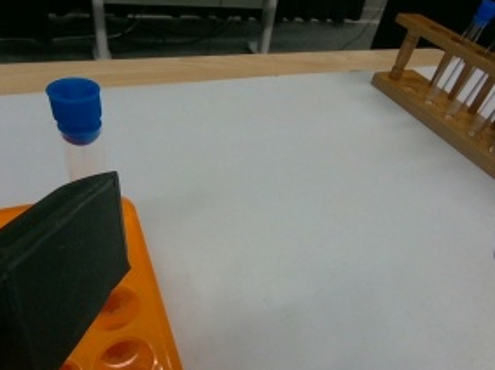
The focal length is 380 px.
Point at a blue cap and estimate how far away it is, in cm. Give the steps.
Position in the image: (72, 91)
Endpoints: (73, 77), (73, 142)
Size in the image = 142 - 77 = 65 px
Real size: about 2.2 cm
Distance = focal length * real size / size in the image = 380 * 2.2 / 65 = 12.9 cm
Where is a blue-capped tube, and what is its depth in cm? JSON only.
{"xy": [488, 7], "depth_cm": 34.0}
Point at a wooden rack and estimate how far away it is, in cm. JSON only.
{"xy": [401, 82], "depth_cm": 44.4}
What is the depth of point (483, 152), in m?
0.359
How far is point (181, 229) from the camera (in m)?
0.241
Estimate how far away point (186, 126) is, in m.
0.326
